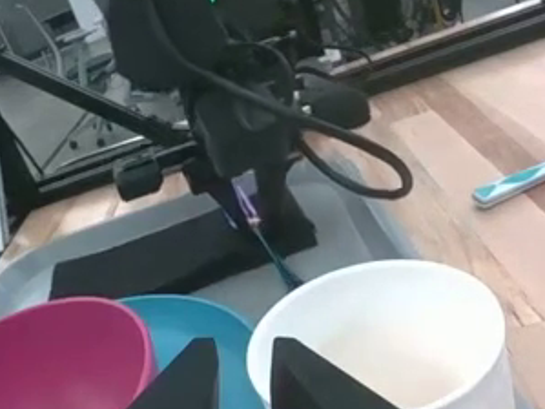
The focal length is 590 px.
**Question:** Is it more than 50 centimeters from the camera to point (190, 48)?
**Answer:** nope

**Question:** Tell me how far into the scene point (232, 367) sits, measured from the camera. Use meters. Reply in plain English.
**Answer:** Looking through the camera, point (232, 367) is about 0.338 meters away.

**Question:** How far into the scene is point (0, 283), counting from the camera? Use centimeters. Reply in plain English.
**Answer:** Relative to the camera, point (0, 283) sits at a depth of 51.7 centimeters.

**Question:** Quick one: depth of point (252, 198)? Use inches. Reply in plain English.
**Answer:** Point (252, 198) has a depth from the camera of 18.2 inches.

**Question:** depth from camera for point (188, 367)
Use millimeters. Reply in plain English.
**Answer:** The distance from the camera to point (188, 367) is 88 millimeters.

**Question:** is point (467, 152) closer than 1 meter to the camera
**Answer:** yep

